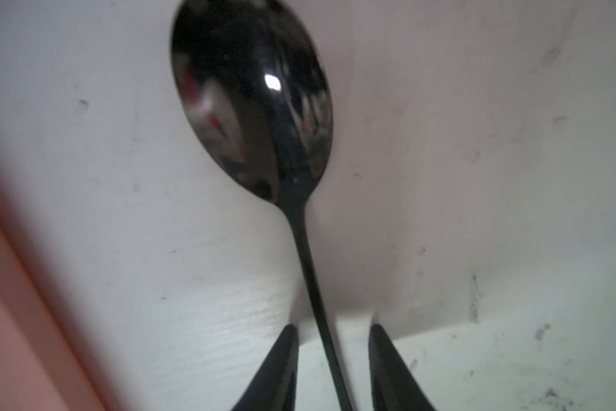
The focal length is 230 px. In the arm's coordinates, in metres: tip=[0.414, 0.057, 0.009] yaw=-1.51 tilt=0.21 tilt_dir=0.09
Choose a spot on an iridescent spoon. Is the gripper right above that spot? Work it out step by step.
Iridescent spoon: pixel (249, 74)
Spot straight below the gripper: (333, 337)
Error right in the image ≈ -0.025 m
Error up in the image ≈ 0.090 m
Image right, in the arm's axes = (cos(yaw), sin(yaw)) = (cos(-1.51), sin(-1.51)) = (0.061, -0.998)
Image up, in the arm's axes = (-sin(yaw), cos(yaw)) = (0.998, 0.061)
Move = error right × image right + error up × image up = -0.025 × (0.061, -0.998) + 0.090 × (0.998, 0.061) = (0.088, 0.030) m
New position = tip + move = (0.414, 0.057) + (0.088, 0.030) = (0.502, 0.087) m
Distance to move = √(0.088² + 0.030²) = 0.093 m
Lined up (within 0.02 m)? 0.093 ≥ 0.02, so no
